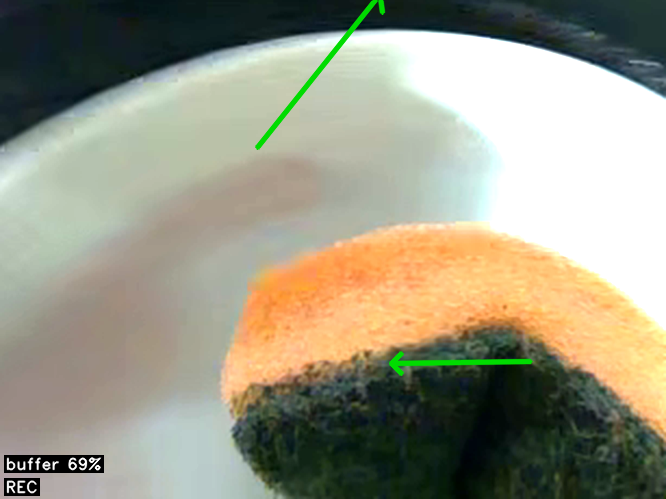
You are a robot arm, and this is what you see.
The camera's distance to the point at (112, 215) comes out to 11.0 centimeters.
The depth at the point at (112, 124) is 10.6 centimeters.
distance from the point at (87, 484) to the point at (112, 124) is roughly 5.1 centimeters
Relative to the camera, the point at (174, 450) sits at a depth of 10.8 centimeters.
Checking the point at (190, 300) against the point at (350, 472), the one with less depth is the point at (350, 472).
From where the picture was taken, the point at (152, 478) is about 10.7 centimeters away.
